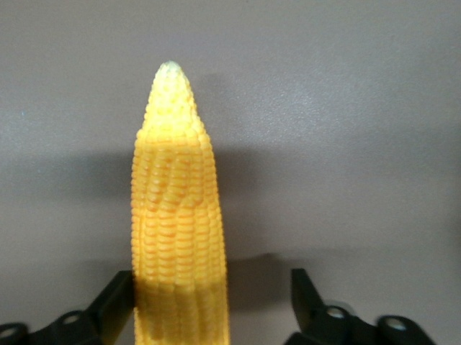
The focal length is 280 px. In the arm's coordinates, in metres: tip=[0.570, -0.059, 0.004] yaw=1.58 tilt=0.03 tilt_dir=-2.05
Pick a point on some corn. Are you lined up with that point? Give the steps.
Corn: pixel (176, 216)
Where the gripper would land: (213, 274)
Error right in the picture ≈ -0.015 m
Error up in the picture ≈ 0.042 m
Picture right, in the arm's axes = (cos(yaw), sin(yaw)) = (cos(1.58), sin(1.58)) = (-0.009, 1.000)
Picture up, in the arm's axes = (-sin(yaw), cos(yaw)) = (-1.000, -0.009)
Move = error right × picture right + error up × picture up = -0.015 × (-0.009, 1.000) + 0.042 × (-1.000, -0.009) = (-0.042, -0.015) m
Goal = tip + move = (0.570, -0.059) + (-0.042, -0.015) = (0.528, -0.074) m
Distance to move = √((-0.042)² + (-0.015)²) = 0.045 m
Lined up (within 0.02 m)? 0.045 ≥ 0.02, so no
